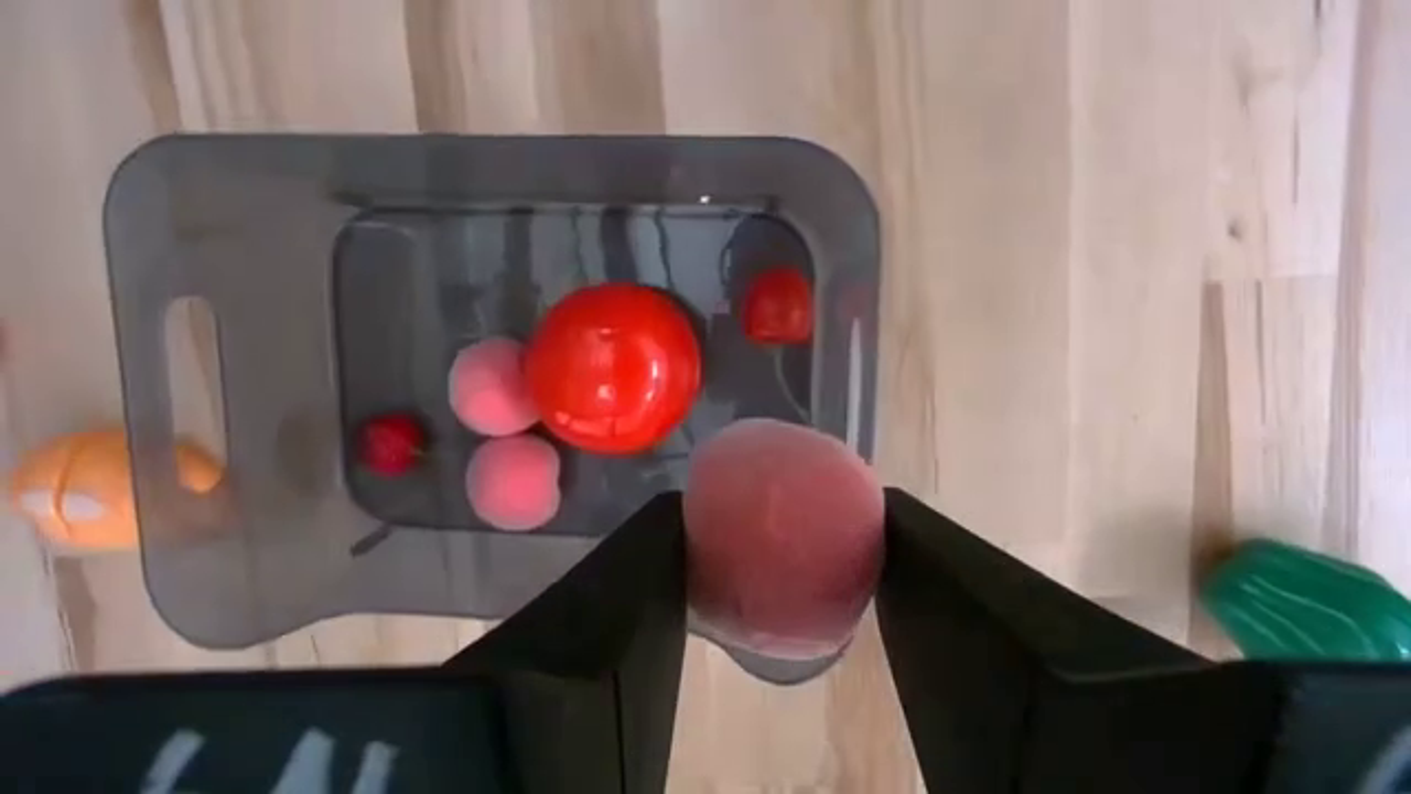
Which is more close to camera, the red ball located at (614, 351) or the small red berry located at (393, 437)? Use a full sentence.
Of the two, the red ball located at (614, 351) and the small red berry located at (393, 437), the one nearest the camera is the red ball.
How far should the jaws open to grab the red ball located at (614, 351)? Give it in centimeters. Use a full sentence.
For the red ball located at (614, 351), the width is 5.3 centimeters.
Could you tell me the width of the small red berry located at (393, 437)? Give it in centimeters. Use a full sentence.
The span of the small red berry located at (393, 437) from edge to edge is 2.2 centimeters.
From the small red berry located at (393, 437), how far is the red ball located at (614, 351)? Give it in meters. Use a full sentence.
The real-world distance between the small red berry located at (393, 437) and the red ball located at (614, 351) is approximately 0.098 meters.
